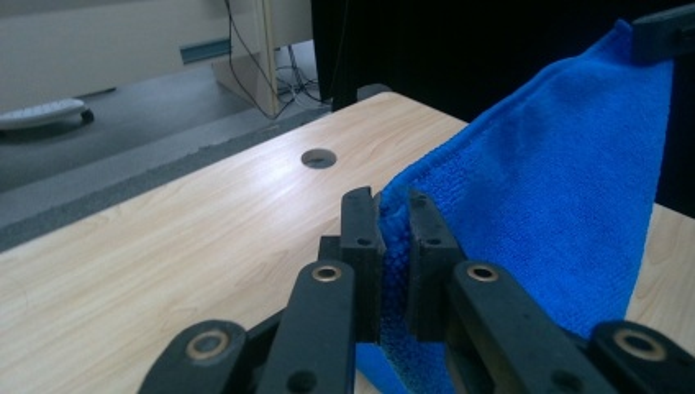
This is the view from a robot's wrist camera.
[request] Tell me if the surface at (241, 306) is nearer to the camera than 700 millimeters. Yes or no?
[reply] Yes.
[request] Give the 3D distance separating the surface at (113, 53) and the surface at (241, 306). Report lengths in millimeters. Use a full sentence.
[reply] The Euclidean distance from the surface at (113, 53) to the surface at (241, 306) measures 1256 millimeters.
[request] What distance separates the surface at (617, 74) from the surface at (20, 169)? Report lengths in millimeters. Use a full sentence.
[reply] The surface at (20, 169) lies at a distance from the surface at (617, 74) of about 1824 millimeters.
